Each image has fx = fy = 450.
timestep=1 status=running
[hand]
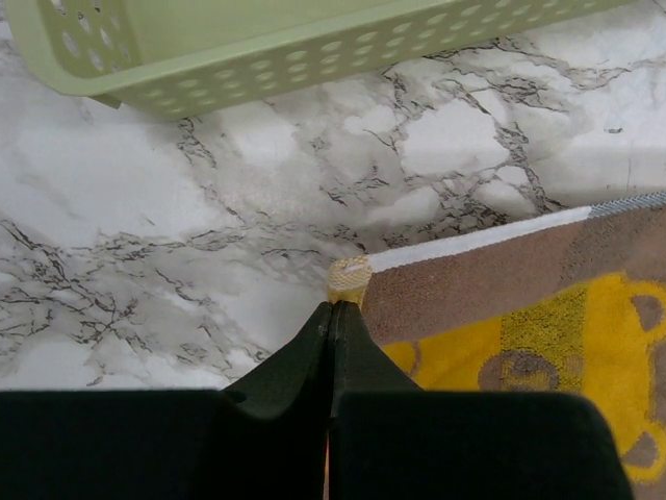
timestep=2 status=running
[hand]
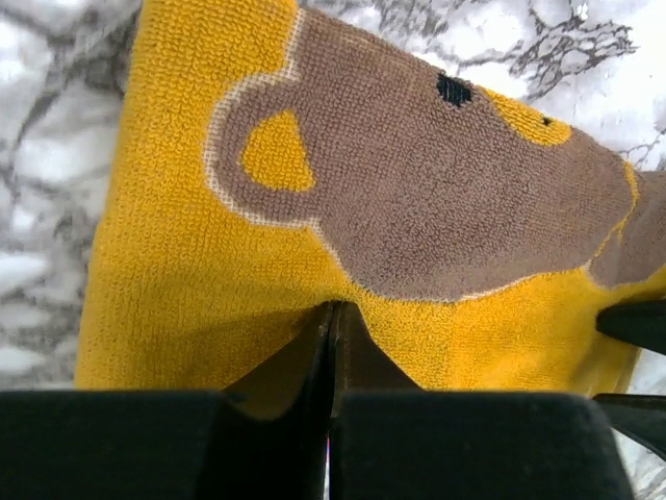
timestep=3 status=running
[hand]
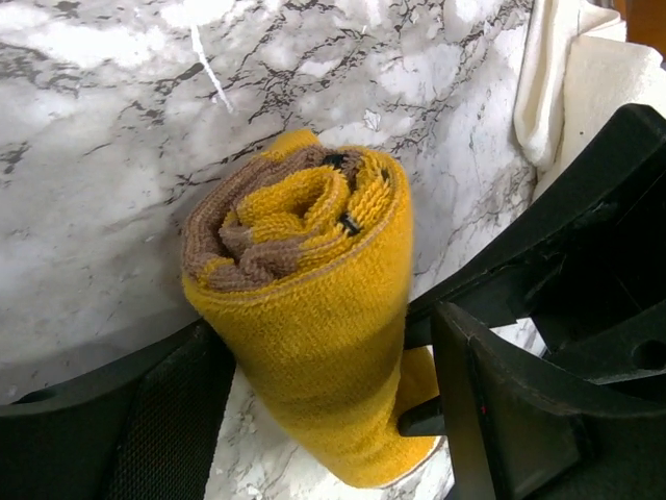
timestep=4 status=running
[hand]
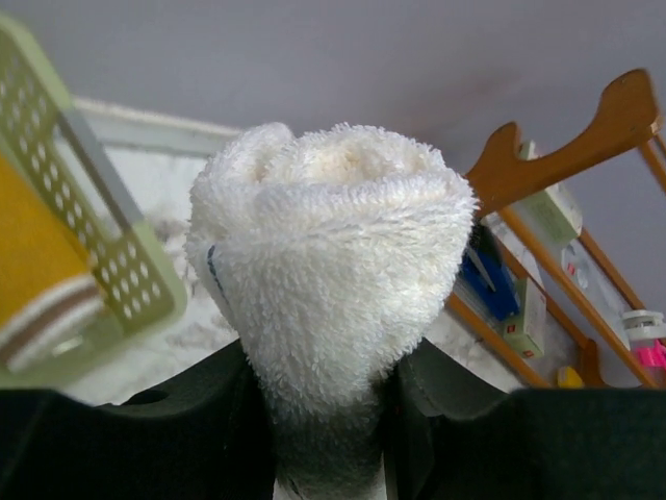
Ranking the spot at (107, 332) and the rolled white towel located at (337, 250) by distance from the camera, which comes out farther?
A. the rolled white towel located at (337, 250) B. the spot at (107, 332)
B.
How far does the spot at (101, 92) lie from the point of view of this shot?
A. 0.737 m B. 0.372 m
B.
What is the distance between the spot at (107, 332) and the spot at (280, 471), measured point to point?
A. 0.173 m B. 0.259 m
B.
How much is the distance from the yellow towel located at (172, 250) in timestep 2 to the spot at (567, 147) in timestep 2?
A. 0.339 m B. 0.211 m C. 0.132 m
C.
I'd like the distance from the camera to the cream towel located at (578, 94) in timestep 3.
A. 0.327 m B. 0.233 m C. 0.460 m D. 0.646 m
A.
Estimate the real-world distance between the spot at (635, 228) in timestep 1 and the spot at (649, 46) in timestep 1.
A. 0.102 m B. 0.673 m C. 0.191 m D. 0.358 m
A.
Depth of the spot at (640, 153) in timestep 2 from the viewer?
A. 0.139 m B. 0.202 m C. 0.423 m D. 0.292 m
B.
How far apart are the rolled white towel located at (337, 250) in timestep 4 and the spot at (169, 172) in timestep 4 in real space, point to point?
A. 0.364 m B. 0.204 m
A.
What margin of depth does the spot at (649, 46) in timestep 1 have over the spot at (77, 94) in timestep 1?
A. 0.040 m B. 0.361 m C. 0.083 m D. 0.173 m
C.
